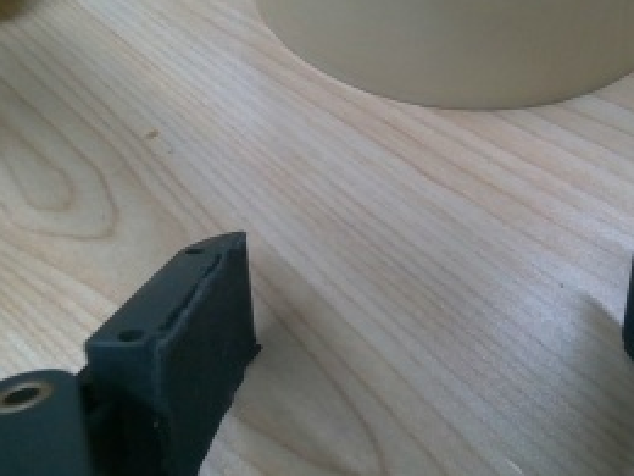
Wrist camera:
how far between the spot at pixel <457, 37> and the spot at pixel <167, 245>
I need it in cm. 7.7 cm.
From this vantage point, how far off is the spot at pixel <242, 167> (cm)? 12.8 cm.
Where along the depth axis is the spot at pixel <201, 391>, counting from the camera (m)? 0.071 m.
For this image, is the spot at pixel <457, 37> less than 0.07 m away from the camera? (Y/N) N.
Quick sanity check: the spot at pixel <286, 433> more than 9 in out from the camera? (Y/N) N.
